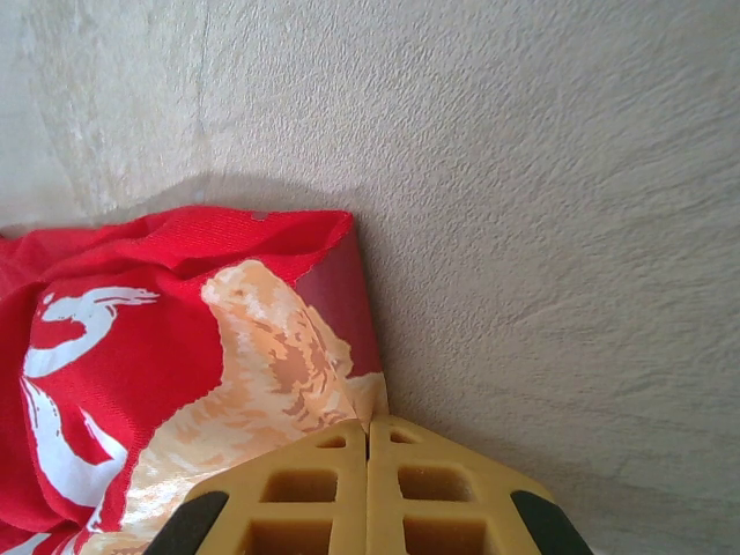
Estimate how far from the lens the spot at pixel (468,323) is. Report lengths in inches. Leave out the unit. 3.1
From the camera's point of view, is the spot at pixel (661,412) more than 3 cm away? yes
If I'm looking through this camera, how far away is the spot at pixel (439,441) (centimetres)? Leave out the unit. 8.0
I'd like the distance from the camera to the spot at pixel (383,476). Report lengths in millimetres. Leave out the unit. 68
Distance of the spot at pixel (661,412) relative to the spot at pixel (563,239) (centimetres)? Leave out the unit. 2.7
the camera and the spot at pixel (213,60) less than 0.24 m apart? yes
